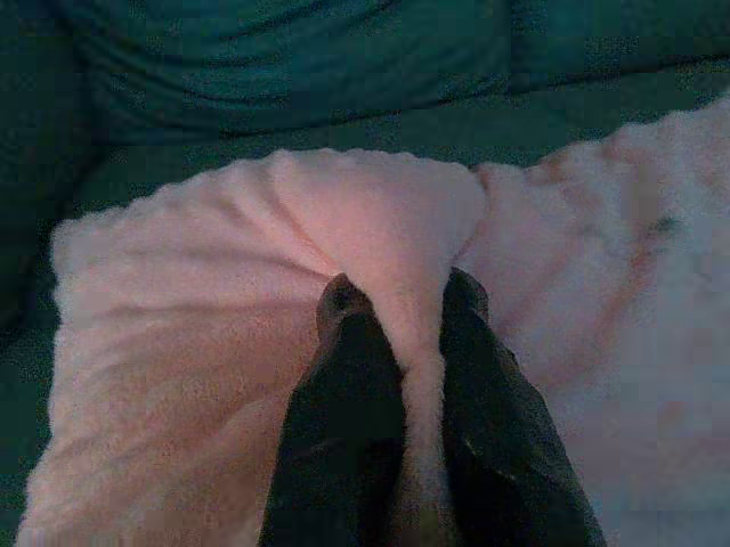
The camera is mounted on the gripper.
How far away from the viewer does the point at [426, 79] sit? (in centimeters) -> Roughly 53.5 centimeters.
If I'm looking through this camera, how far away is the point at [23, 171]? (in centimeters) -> Roughly 34.8 centimeters from the viewpoint.
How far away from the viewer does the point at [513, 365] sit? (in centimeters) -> 6.7 centimeters, roughly.
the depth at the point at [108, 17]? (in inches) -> Roughly 17.1 inches.
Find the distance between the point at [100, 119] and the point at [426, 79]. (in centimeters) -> They're about 35.1 centimeters apart.
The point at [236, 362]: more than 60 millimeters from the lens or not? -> Yep
